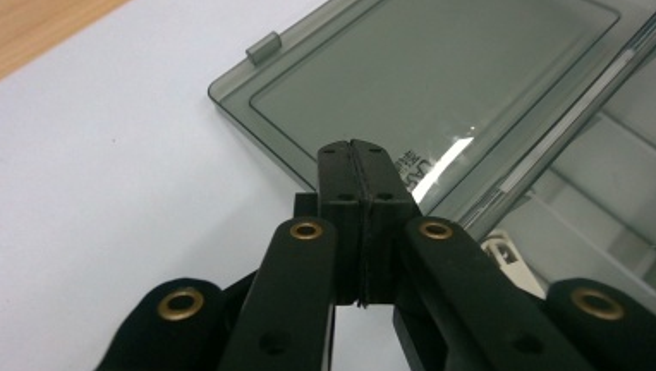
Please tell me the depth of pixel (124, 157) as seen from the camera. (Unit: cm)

18.4 centimeters

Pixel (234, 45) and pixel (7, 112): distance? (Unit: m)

0.124 meters

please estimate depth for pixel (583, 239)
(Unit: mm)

171 millimeters

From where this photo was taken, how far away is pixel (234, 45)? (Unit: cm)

21.3 centimeters

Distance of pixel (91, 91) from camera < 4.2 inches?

no

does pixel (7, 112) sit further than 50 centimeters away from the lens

no

